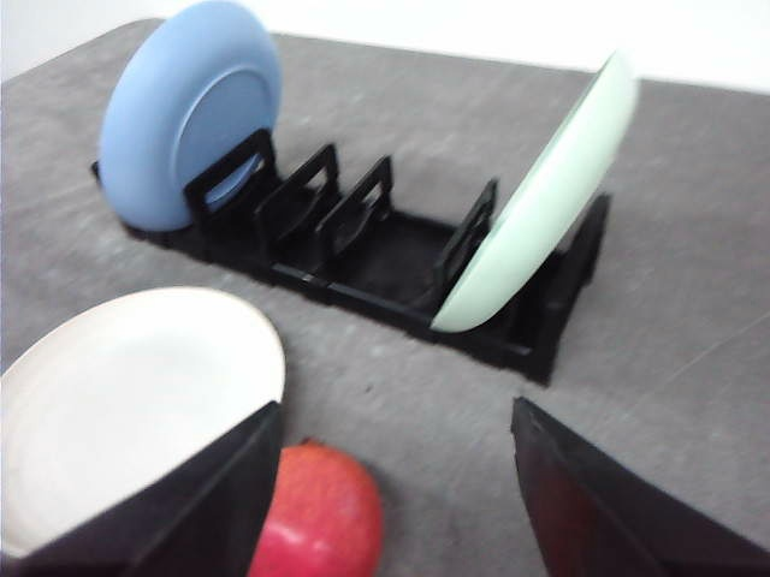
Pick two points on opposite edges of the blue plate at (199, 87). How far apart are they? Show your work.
Physical span ≈ 17.4 cm
Edges: (109, 201), (260, 23)
Span in the image = √((260 − 109)² + (201 − 23)²) = 233 px
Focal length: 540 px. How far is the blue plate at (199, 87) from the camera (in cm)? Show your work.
Depth = focal length × physical span ÷ span in the image = 540 × 17.4 ÷ 233 = 40.3 cm
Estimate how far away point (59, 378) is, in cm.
38.9
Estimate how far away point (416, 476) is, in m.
0.322
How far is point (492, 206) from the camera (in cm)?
42.2
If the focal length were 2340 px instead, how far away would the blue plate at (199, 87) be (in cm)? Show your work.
Depth = focal length × physical span ÷ span in the image = 2340 × 17.4 ÷ 233 = 174.7 cm
